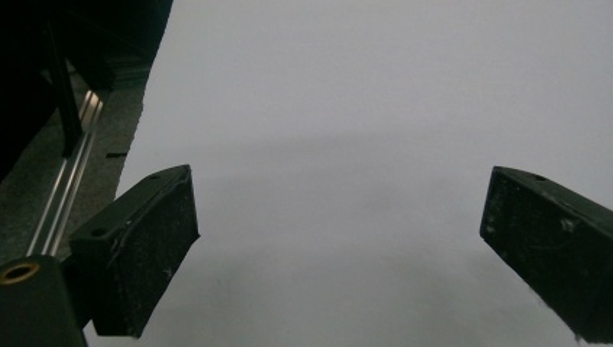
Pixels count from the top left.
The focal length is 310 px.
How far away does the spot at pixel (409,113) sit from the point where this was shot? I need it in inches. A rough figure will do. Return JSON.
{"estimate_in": 8}

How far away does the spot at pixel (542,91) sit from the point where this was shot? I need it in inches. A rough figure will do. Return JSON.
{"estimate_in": 8}

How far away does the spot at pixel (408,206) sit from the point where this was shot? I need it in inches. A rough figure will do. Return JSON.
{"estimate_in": 6}

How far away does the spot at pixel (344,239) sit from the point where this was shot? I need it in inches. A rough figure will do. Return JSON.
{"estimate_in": 6}

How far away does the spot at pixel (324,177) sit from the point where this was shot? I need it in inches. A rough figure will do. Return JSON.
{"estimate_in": 7}

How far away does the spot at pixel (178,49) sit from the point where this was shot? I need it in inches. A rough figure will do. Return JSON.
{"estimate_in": 10}

